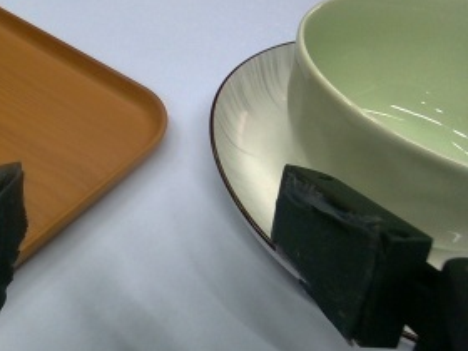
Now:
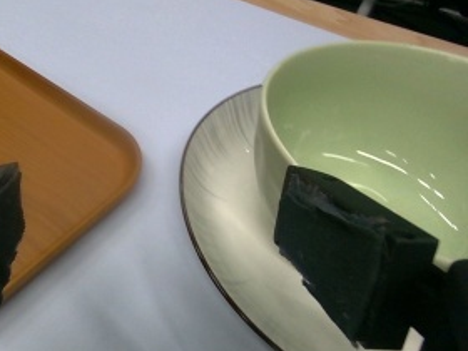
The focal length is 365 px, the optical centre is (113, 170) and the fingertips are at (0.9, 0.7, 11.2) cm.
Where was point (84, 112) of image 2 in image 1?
[105, 74]
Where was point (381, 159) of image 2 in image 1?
[415, 112]
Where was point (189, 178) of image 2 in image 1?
[219, 134]
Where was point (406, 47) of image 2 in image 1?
out of view
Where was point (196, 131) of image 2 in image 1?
[224, 86]
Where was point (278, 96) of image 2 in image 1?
[314, 44]
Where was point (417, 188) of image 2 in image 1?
[451, 137]
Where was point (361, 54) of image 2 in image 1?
[398, 0]
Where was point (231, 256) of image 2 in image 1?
[265, 208]
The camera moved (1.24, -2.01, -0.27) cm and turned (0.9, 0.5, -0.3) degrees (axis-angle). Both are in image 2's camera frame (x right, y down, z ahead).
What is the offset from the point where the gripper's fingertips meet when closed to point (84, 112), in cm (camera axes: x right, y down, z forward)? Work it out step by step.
In image 1: (105, 74)
Lens distortion: small
Corrected for the turn = (105, 74) rotated by (-0.9, -0.5, 0.3) degrees = (102, 80)
Shift in y = 80 - 112 = -32 px
Pixels from centre = 80 - 170 = -90 px
Depth = (focal length * move down - pixels from centre * move ahead) / shift = (365 * (-2.01) - (-90) * (-0.27)) / (-32) = (-733.65 - 24.3) / (-32) = -757.95 / (-32) = 23.7 cm
Right of the camera = (x - centre x) * depth / focal length = (84 - 113) * 23.7 / 365 = -1.9 cm
Down from the camera = (y - centre y) * depth / focal length = (112 - 170) * 23.7 / 365 = -3.8 cm
Offset = (right, down, depth) - fingertips = (-1.9, -3.8, 23.7) - (0.9, 0.7, 11.2) = (-2.8, -4.5, 12.5) cm
Between the fingers? no
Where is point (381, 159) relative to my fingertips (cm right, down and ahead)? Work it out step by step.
In image 1: (415, 112)
Lens distortion: small
Corrected for the turn = (415, 112) rotated by (-0.9, -0.5, 0.3) degrees = (409, 120)
Shift in y = 120 - 159 = -39 px
Pixels from centre = 120 - 170 = -50 px
Depth = (focal length * move down - pixels from centre * move ahead) / shift = (365 * (-2.01) - (-50) * (-0.27)) / (-39) = (-733.65 - 13.5) / (-39) = -747.15 / (-39) = 19.2 cm
Right of the camera ≈ 14.3 cm
Down from the camera ≈ -0.6 cm
Offset = (right, down, depth) - fingertips = (14.3, -0.6, 19.2) - (0.9, 0.7, 11.2) = (13.4, -1.3, 8.0) cm
Between the fingers? no
